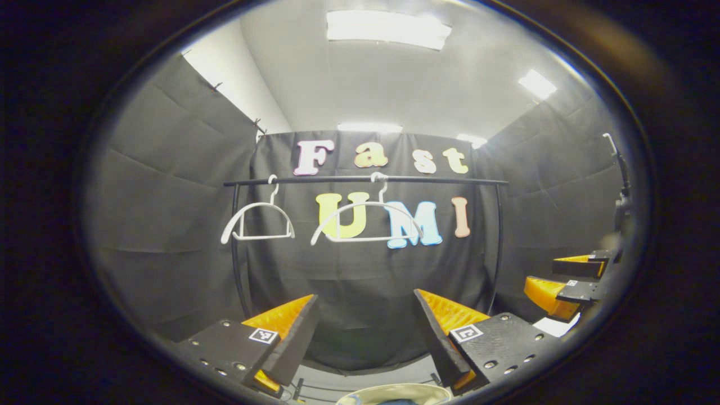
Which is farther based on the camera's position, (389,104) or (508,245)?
(389,104)

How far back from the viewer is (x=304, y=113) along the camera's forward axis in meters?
2.33

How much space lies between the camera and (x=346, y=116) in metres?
2.46

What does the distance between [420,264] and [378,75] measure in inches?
86.88

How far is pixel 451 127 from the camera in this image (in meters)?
2.38

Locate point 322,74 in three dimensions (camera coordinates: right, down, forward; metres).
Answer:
(-0.448, -1.755, 1.556)

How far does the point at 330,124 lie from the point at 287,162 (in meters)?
1.92

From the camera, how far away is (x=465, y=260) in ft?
2.71

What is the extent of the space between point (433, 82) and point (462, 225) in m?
1.95

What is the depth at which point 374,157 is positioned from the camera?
116.8cm

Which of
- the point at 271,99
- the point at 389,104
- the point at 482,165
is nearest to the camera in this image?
the point at 482,165

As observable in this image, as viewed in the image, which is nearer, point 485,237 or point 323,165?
point 485,237

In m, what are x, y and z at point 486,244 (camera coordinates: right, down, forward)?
(0.734, 0.259, 0.827)

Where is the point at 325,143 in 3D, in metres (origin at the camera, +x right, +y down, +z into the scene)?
(-0.239, -0.496, 1.186)

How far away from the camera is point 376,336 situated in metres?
0.66

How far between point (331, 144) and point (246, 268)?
3.547 ft

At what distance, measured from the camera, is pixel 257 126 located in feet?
3.83

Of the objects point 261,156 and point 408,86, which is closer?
point 261,156

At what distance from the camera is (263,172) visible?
42.61 inches

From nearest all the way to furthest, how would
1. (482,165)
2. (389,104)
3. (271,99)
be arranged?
(482,165), (271,99), (389,104)

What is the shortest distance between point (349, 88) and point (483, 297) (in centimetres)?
269.5

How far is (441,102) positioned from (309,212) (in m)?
2.32

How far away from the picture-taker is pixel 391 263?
2.753 feet
